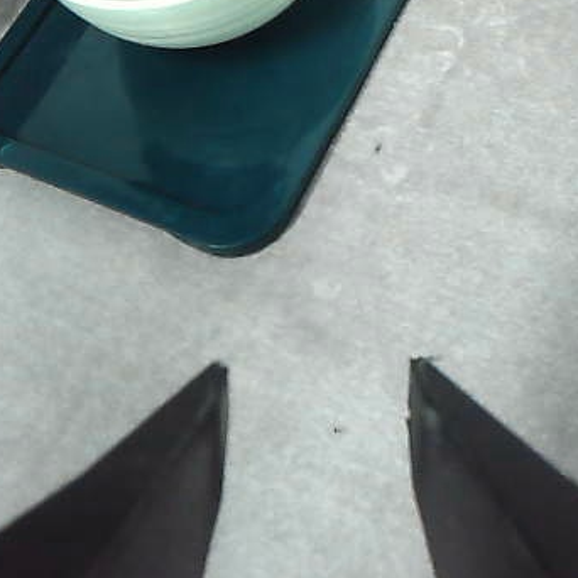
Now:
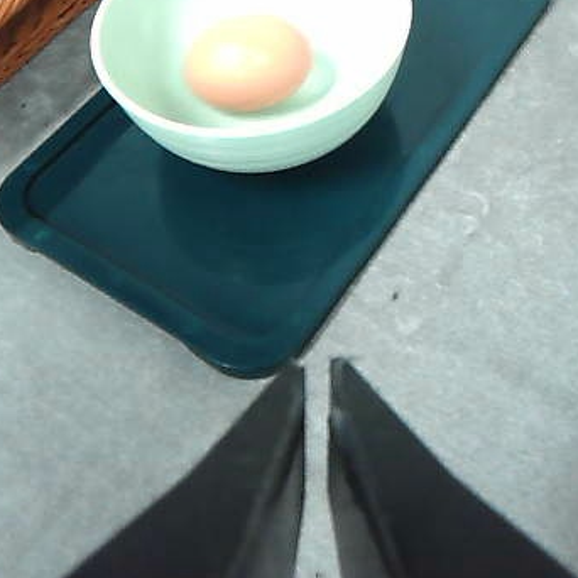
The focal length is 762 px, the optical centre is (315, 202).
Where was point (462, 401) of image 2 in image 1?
[459, 240]
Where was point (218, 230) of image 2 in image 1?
[185, 113]
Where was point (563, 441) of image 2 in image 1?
[568, 262]
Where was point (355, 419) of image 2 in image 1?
on the gripper
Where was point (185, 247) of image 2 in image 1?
[154, 136]
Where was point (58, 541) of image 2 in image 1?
[77, 441]
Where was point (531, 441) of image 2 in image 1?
[535, 268]
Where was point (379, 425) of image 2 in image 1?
on the gripper
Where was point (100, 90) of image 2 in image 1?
out of view
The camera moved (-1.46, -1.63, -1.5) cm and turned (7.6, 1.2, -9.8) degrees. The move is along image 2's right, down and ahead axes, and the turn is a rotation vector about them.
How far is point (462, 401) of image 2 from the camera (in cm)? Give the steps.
In image 1: (459, 240)
Lens distortion: small
With the camera's turn undone = (459, 240) rotated by (-7.6, -1.2, 9.8) degrees = (428, 365)
Shift in y = 365 - 401 = -36 px
Pixels from centre = 365 - 202 = 163 px
Depth = (focal length * move down - pixels from centre * move ahead) / shift = (762 * (-1.63) - 163 * (-1.5)) / (-36) = (-1242.06 - (-244.5)) / (-36) = -997.56 / (-36) = 27.7 cm
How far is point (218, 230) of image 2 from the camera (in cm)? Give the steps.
In image 1: (185, 113)
Lens distortion: small
With the camera's turn undone = (185, 113) rotated by (-7.6, -1.2, 9.8) degrees = (178, 192)
Shift in x = 178 - 218 = -40 px
Pixels from centre = 178 - 315 = -137 px
Depth = (focal length * move right - pixels from centre * move ahead) / shift = (762 * (-1.46) - (-137) * (-1.5)) / (-40) = (-1112.52 - 205.5) / (-40) = -1318.02 / (-40) = 33.0 cm
